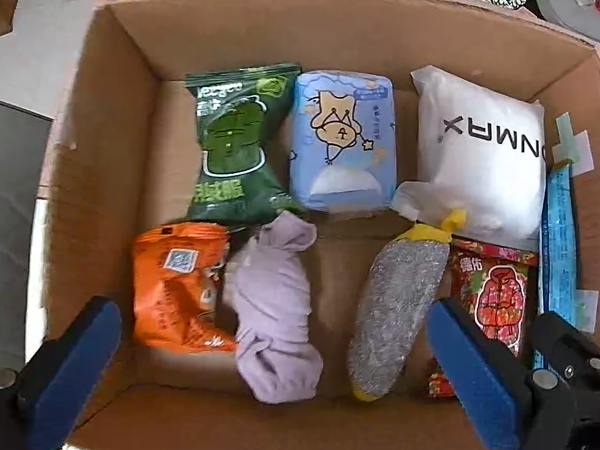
**To bring the cardboard box at (109, 139) to the lilac cloth at (274, 305), is the motion to the right or to the left in the image?**
right

**For the lilac cloth at (274, 305) to end up at the long blue pouch, does it shift right or left?**
right

**Which way, left or right, should the light blue tissue pack at (341, 139) be dragged across the image to reach the long blue pouch?**
right

**As seen in the frame, should the cardboard box at (109, 139) be carried up or down to reach the long blue pouch?**
down

**From the camera's view, to reach the orange pack at (172, 288), which way must the light blue tissue pack at (341, 139) travel horizontally?**
left

